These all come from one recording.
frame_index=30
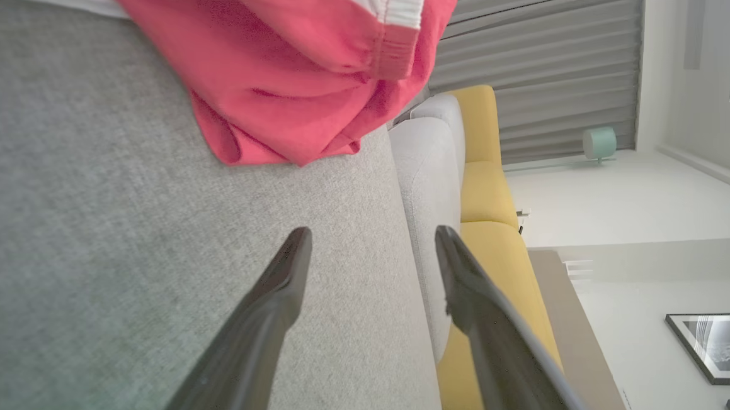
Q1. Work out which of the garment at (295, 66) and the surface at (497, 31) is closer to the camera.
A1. The garment at (295, 66).

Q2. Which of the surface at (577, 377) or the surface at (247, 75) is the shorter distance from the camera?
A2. The surface at (247, 75).

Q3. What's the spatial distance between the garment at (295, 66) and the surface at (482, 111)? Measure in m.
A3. 2.984 m.

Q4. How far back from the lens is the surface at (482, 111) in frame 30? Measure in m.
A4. 2.783 m.

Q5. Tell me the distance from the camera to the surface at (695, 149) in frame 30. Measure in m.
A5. 2.562 m.

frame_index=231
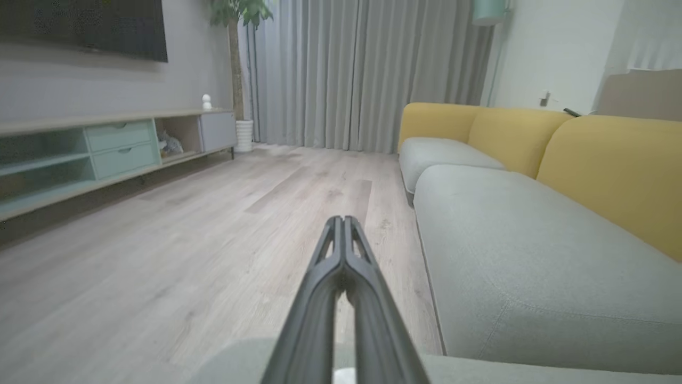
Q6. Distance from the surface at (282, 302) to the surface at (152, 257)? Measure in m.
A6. 0.634 m.

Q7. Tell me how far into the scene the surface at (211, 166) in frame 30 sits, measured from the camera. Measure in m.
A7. 0.123 m.

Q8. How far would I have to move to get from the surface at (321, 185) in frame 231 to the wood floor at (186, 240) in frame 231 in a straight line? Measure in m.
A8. 1.086 m.

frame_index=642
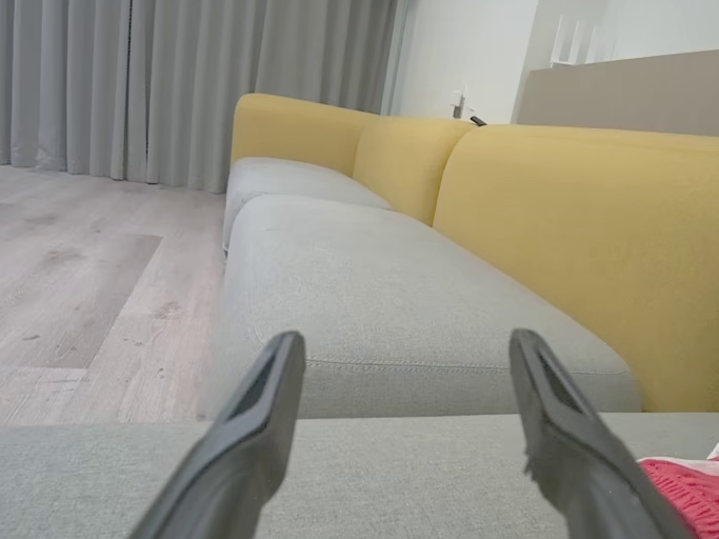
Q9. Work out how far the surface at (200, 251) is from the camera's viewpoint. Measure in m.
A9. 2.124 m.

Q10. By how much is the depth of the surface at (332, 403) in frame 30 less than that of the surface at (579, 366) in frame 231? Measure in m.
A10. 0.257 m.

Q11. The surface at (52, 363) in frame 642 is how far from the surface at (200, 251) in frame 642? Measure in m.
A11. 1.044 m.

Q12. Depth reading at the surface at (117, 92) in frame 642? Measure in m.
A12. 3.290 m.

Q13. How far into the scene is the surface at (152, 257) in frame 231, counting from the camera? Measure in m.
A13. 1.085 m.

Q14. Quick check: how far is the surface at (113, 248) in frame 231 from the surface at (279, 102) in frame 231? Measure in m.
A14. 2.850 m.

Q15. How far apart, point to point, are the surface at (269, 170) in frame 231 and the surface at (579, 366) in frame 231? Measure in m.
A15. 2.351 m.

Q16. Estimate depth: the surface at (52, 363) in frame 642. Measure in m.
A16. 1.116 m.

